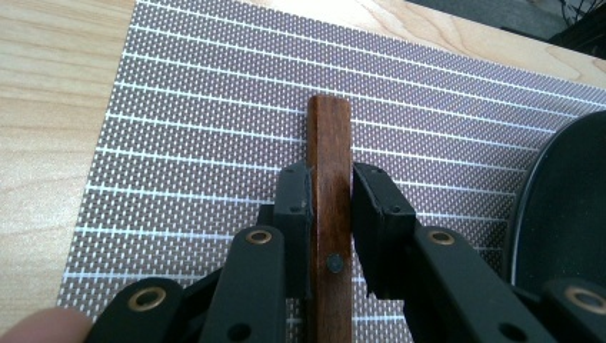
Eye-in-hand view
Using depth, how far is the wooden handle near (329, 143) from the surface at (135, 125) (inches)? Round it.
The estimated distance from the surface at (135, 125) to the wooden handle near (329, 143) is 3 in.
is the surface at (167, 87) closer than 3 in to the camera
No.
Compute the depth of the surface at (15, 177) in camera coordinates. I need it in inches. Round it.
Relative to the camera, the surface at (15, 177) sits at a depth of 4 in.
